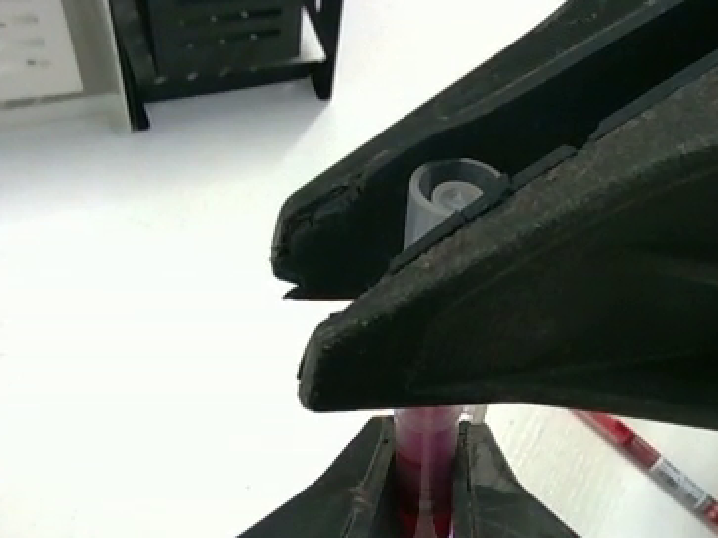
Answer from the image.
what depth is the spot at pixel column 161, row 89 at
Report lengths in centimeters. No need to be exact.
about 43 cm

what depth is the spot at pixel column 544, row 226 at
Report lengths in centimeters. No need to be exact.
about 7 cm

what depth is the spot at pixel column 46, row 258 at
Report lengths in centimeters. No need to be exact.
about 38 cm

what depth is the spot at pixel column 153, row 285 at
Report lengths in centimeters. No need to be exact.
about 38 cm

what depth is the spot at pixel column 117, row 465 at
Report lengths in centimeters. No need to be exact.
about 34 cm

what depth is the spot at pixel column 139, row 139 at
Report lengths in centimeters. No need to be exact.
about 43 cm

